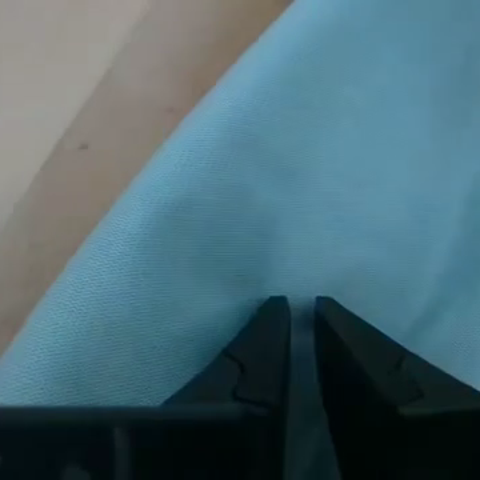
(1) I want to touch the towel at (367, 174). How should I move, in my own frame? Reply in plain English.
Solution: 2.0 cm to the right, 3.2 cm up and 2.5 cm forward in the gripper frame.
